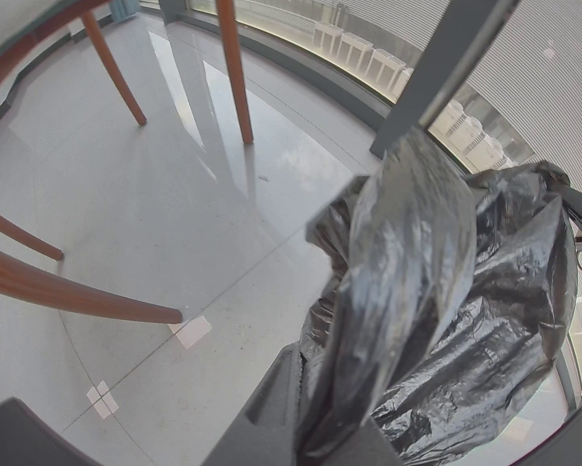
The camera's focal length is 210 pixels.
checking depth order, point (240, 283) or point (461, 158) nearer the camera? point (240, 283)
Find the distance between point (461, 158) and point (231, 226). ~62.3 centimetres
Can you tell if point (210, 86) is closer to the camera than point (231, 226)? nope
Compute the depth of point (377, 152) in camera coordinates. ~50.2 centimetres
quick check: point (271, 325) or point (245, 53) closer to cam? point (271, 325)
what's the real distance point (377, 152) to point (210, 86) ~54.8 centimetres
